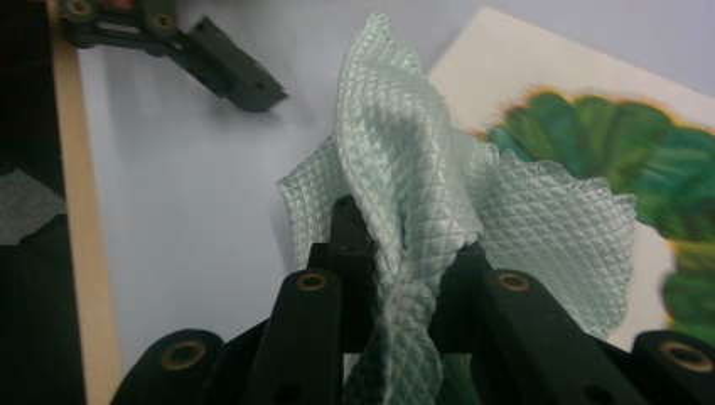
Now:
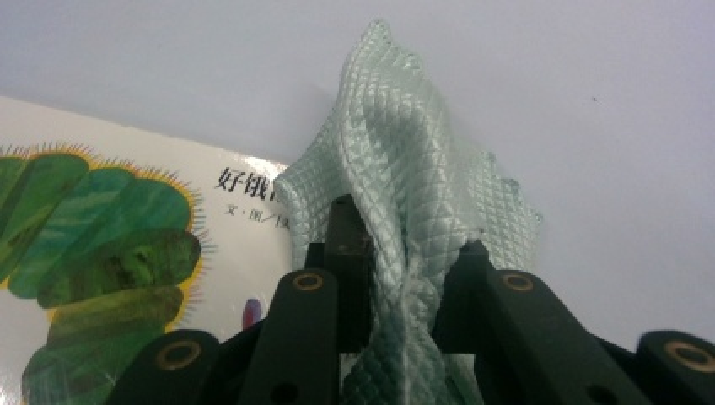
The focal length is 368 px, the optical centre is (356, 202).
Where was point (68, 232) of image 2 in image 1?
[660, 176]
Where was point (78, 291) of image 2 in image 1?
[684, 232]
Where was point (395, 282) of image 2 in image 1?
moved
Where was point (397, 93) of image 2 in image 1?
moved
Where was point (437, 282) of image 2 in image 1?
moved
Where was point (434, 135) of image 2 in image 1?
moved
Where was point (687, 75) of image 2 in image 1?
out of view
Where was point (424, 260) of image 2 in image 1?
moved
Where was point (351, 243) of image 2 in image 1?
on the gripper
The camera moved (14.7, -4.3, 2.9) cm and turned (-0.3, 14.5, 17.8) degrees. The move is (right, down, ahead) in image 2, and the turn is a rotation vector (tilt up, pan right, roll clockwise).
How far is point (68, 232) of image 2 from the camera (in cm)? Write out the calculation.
In image 1: (660, 176)
Lens distortion: small
With the camera's turn undone = (660, 176) rotated by (0.3, -14.5, -17.8) degrees = (511, 113)
Shift in x = 511 - 68 = 443 px
Pixels from centre = 511 - 356 = 155 px
Depth = (focal length × move right - pixels from centre × move ahead) / shift = (368 × 14.7 - 155 × 2.9) / 443 = (5409.6 - 449.5) / 443 = 4960.1 / 443 = 11.2 cm
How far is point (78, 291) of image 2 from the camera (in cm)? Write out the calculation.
In image 1: (684, 232)
Lens distortion: small
With the camera's turn undone = (684, 232) rotated by (0.3, -14.5, -17.8) degrees = (541, 153)
Shift in x = 541 - 78 = 463 px
Pixels from centre = 541 - 356 = 185 px
Depth = (focal length × move right - pixels from centre × move ahead) / shift = (368 × 14.7 - 185 × 2.9) / 463 = (5409.6 - 536.5) / 463 = 4873.1 / 463 = 10.5 cm
